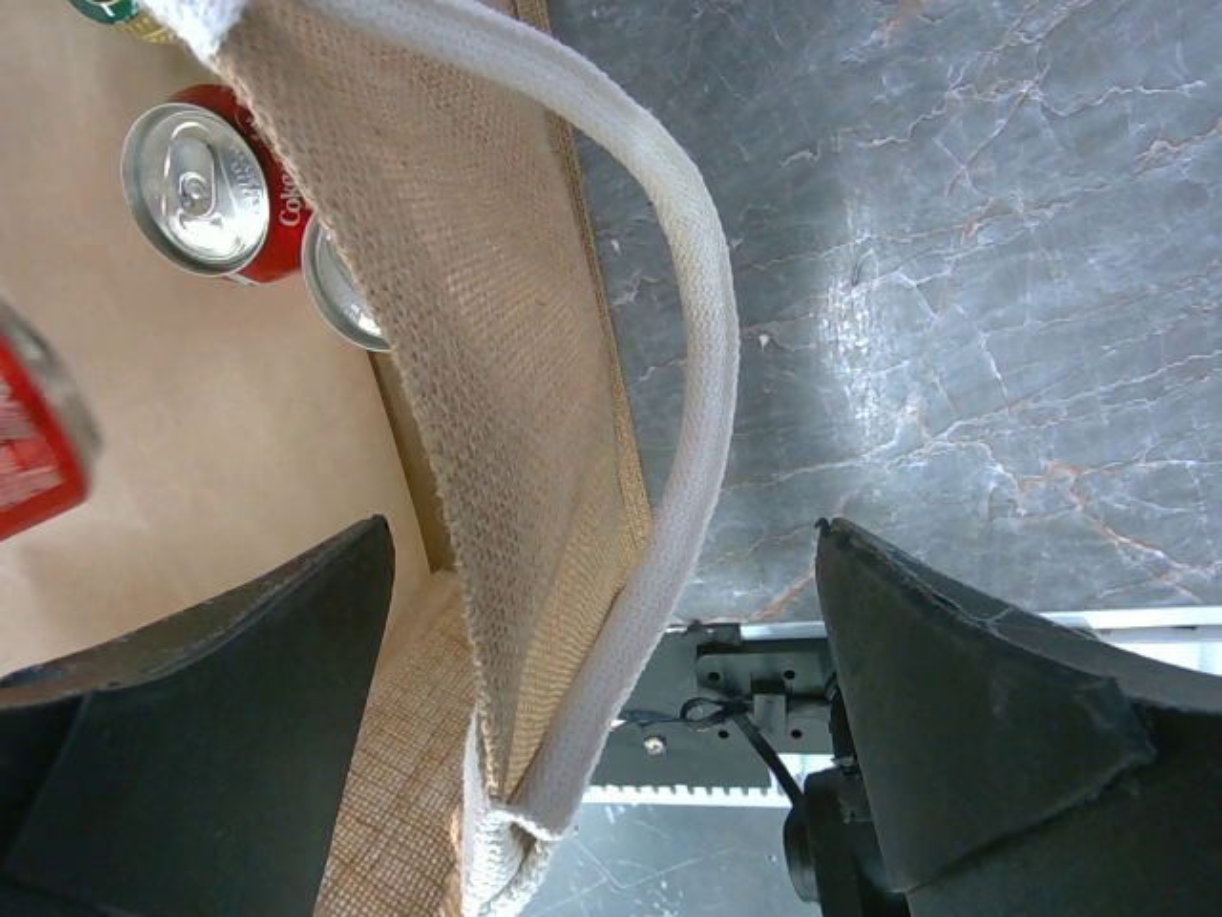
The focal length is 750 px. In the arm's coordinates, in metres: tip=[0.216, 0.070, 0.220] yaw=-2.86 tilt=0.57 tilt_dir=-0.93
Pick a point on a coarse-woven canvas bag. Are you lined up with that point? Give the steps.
Coarse-woven canvas bag: pixel (499, 358)
Going straight down, the gripper lands at: (704, 338)
Error right in the image ≈ -0.020 m
Error up in the image ≈ 0.037 m, after correcting for the viewing angle (in raw pixels, the point is below the landing spot)
Image right, in the arm's axes = (cos(yaw), sin(yaw)) = (cos(-2.86), sin(-2.86)) = (-0.961, -0.278)
Image up, in the arm's axes = (-sin(yaw), cos(yaw)) = (0.278, -0.961)
Move = error right × image right + error up × image up = -0.020 × (-0.961, -0.278) + 0.037 × (0.278, -0.961) = (0.030, -0.030) m
Goal = tip + move = (0.216, 0.070) + (0.030, -0.030) = (0.246, 0.040) m
Distance to move = √(0.030² + (-0.030)²) = 0.042 m
Lined up (within 0.02 m)? 0.042 ≥ 0.02, so no
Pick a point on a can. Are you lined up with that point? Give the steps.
Can: pixel (214, 201)
Going straight down, the gripper lands at: (704, 338)
Error right in the image ≈ -0.149 m
Error up in the image ≈ 0.062 m
Image right, in the arm's axes = (cos(yaw), sin(yaw)) = (cos(-2.86), sin(-2.86)) = (-0.961, -0.278)
Image up, in the arm's axes = (-sin(yaw), cos(yaw)) = (0.278, -0.961)
Move = error right × image right + error up × image up = -0.149 × (-0.961, -0.278) + 0.062 × (0.278, -0.961) = (0.160, -0.018) m
Goal = tip + move = (0.216, 0.070) + (0.160, -0.018) = (0.376, 0.052) m
Distance to move = √(0.160² + (-0.018)²) = 0.161 m
Lined up (within 0.02 m)? 0.161 ≥ 0.02, so no
